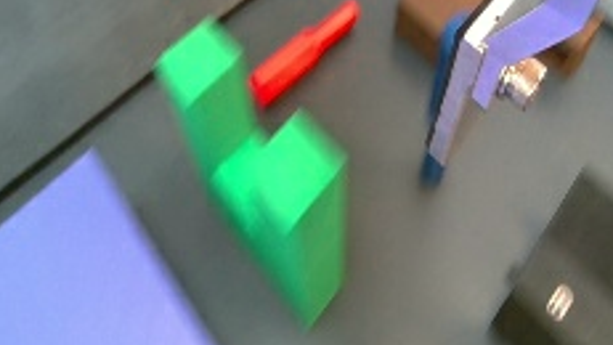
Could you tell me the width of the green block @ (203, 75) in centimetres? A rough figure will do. The green block @ (203, 75): about 4 cm.
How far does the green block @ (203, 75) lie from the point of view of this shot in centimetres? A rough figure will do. It's 20 cm away.
